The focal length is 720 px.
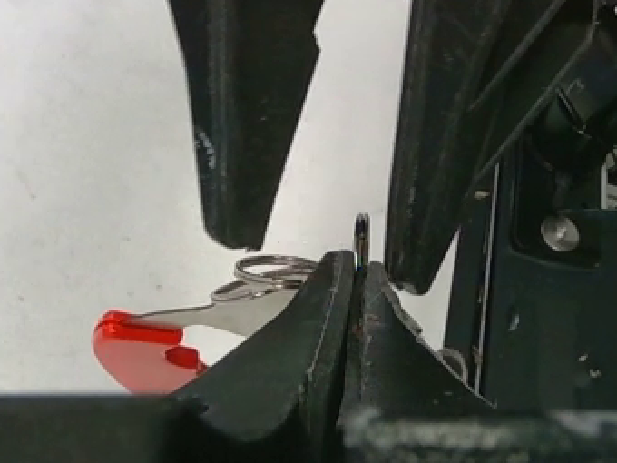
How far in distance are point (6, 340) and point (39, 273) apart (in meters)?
0.045

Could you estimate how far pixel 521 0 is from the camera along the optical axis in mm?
127

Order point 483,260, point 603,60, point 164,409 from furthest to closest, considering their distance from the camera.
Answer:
point 483,260, point 603,60, point 164,409

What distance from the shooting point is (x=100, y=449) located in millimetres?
34

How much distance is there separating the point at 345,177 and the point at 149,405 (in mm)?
497

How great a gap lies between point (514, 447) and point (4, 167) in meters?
0.516

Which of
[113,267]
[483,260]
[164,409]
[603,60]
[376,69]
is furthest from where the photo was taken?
[376,69]

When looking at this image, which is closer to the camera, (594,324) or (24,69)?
(594,324)

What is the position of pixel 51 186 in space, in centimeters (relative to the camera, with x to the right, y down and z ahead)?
(-17.2, -3.1, 49.7)

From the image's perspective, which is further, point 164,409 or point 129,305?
point 129,305

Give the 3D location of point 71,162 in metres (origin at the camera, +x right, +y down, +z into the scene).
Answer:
(-0.162, -0.048, 0.506)

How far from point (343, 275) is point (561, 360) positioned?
1.318 ft

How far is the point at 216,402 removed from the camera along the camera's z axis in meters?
0.078

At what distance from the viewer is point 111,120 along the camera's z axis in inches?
20.65

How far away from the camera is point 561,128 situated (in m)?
0.512

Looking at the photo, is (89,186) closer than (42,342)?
No

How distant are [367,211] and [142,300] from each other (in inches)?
6.55

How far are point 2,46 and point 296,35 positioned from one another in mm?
443

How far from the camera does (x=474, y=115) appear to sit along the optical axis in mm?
131

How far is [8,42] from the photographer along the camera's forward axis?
1.782 ft

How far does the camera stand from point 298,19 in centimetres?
16.9

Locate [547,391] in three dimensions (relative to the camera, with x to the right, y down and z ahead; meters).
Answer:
(0.162, 0.108, 0.476)

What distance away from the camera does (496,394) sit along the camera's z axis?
0.471 metres
